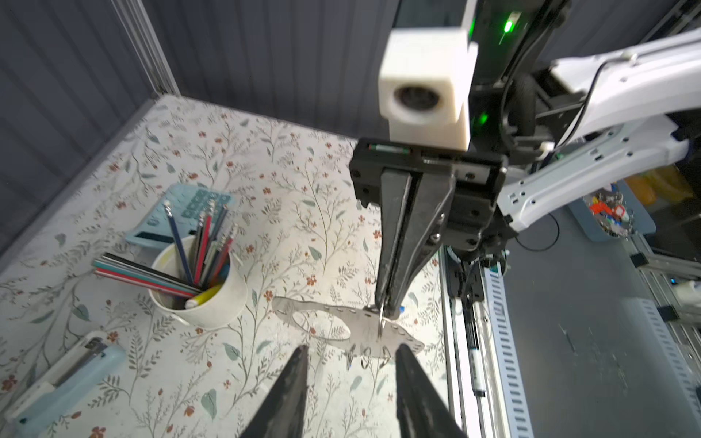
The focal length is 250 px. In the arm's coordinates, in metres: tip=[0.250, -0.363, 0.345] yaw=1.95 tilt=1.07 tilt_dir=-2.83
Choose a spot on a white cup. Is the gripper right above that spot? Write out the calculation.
White cup: at (219, 307)
Spot straight below the gripper: (319, 389)
Error right in the image ≈ -0.139 m
Error up in the image ≈ 0.084 m
Image right, in the arm's axes = (cos(yaw), sin(yaw)) = (cos(1.95), sin(1.95)) = (-0.370, 0.929)
Image up, in the arm's axes = (-sin(yaw), cos(yaw)) = (-0.929, -0.370)
Move = error right · image right + error up · image up = -0.139 · (-0.370, 0.929) + 0.084 · (-0.929, -0.370) = (-0.027, -0.160) m
New position = tip + move = (0.250, -0.363) + (-0.027, -0.160) = (0.223, -0.523) m
Distance to move = √((-0.027)² + (-0.160)²) = 0.162 m
Lined up (within 0.02 m)? 0.162 ≥ 0.02, so no
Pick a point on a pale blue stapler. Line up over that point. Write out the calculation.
Pale blue stapler: at (72, 375)
Spot straight below the gripper: (319, 389)
Error right in the image ≈ -0.311 m
Error up in the image ≈ 0.015 m
Image right, in the arm's axes = (cos(yaw), sin(yaw)) = (cos(1.95), sin(1.95)) = (-0.370, 0.929)
Image up, in the arm's axes = (-sin(yaw), cos(yaw)) = (-0.929, -0.370)
Move = error right · image right + error up · image up = -0.311 · (-0.370, 0.929) + 0.015 · (-0.929, -0.370) = (0.101, -0.294) m
New position = tip + move = (0.250, -0.363) + (0.101, -0.294) = (0.351, -0.657) m
Distance to move = √(0.101² + (-0.294)²) = 0.311 m
Lined up before moving (within 0.02 m)? 0.311 ≥ 0.02, so no
